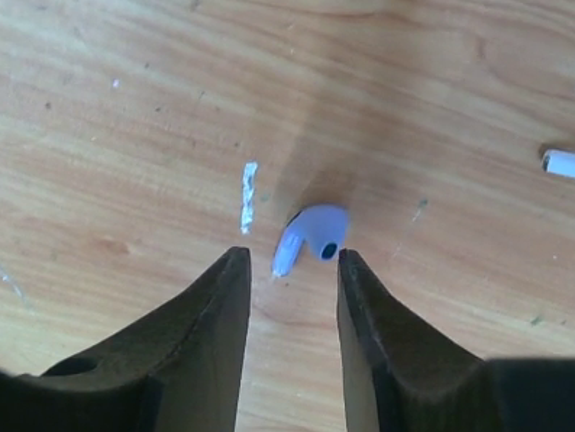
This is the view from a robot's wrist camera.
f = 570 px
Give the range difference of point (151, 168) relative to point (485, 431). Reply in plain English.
I'd say 12.5 cm.
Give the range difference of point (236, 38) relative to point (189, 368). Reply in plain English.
I'd say 5.5 cm.
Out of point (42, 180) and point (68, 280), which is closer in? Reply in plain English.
I'd say point (42, 180).
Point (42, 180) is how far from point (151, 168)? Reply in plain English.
3.3 cm or so.
